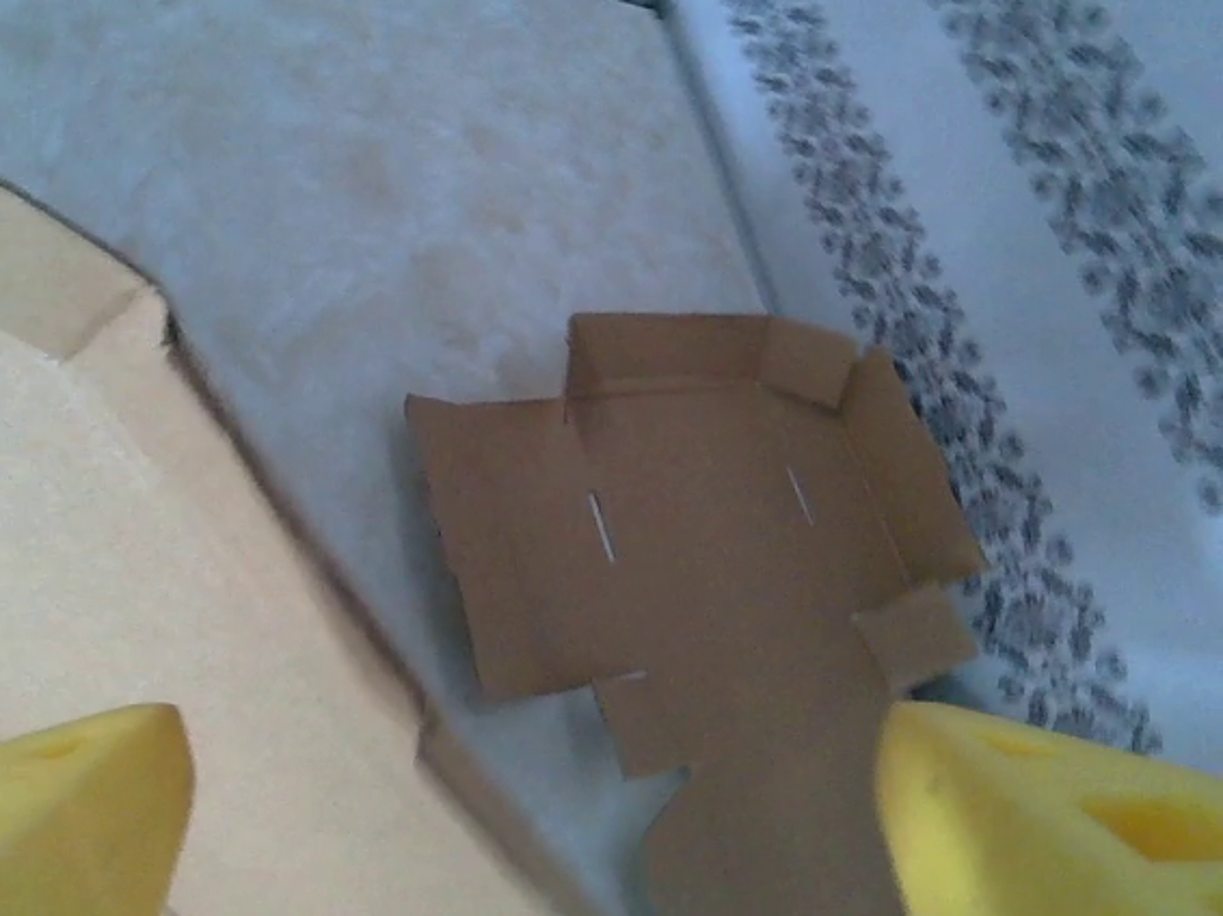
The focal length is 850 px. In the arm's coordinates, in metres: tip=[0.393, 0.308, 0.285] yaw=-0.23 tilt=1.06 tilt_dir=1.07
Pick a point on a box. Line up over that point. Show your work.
Box: pixel (716, 536)
Going straight down, the gripper lands at: (207, 883)
Gap right in the image ≈ 0.237 m
Gap up in the image ≈ 0.176 m
Image right, in the arm's axes = (cos(yaw), sin(yaw)) = (cos(-0.23), sin(-0.23)) = (0.974, -0.228)
Image up, in the arm's axes = (-sin(yaw), cos(yaw)) = (0.228, 0.974)
Move = gap right × image right + gap up × image up = 0.237 × (0.974, -0.228) + 0.176 × (0.228, 0.974) = (0.271, 0.117) m
New position = tip + move = (0.393, 0.308) + (0.271, 0.117) = (0.664, 0.425) m
Distance to move = √(0.271² + 0.117²) = 0.295 m
Lined up to begin with (within 0.02 m)? 0.295 ≥ 0.02, so no
